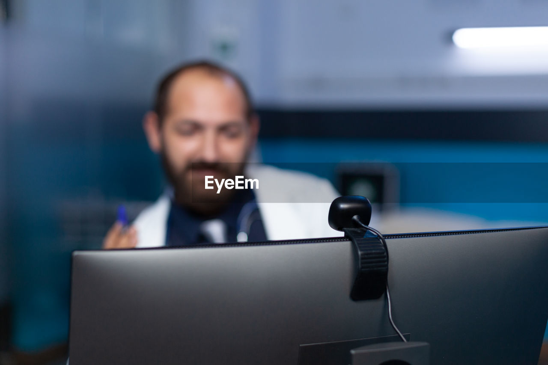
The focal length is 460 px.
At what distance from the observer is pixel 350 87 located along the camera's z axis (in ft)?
9.57

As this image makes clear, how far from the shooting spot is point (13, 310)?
2.33 metres

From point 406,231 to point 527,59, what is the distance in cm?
115

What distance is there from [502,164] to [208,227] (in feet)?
6.65

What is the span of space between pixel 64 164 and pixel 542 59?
2612 mm

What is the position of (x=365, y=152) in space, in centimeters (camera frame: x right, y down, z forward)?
(59, -20, 294)

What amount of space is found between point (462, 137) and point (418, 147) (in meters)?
0.27

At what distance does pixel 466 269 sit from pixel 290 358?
0.27 meters

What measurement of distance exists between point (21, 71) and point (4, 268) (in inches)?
38.8

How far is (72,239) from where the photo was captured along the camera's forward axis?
8.37 feet

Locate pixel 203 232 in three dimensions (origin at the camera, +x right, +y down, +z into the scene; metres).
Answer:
(-0.21, 0.15, 1.33)

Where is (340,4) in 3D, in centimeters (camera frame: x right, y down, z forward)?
(42, -111, 284)

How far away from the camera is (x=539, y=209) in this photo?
8.38 feet

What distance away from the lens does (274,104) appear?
3.00 meters

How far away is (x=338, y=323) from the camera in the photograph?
1.86ft

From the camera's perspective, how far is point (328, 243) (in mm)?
570

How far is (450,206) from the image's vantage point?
271 cm

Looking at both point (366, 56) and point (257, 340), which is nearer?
point (257, 340)

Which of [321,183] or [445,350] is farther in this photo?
[321,183]

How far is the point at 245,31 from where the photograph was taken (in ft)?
9.86

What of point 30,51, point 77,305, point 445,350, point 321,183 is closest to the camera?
point 77,305

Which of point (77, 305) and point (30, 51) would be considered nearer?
point (77, 305)

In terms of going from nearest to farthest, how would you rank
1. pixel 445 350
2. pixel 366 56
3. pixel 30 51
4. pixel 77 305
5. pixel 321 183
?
pixel 77 305 < pixel 445 350 < pixel 321 183 < pixel 30 51 < pixel 366 56
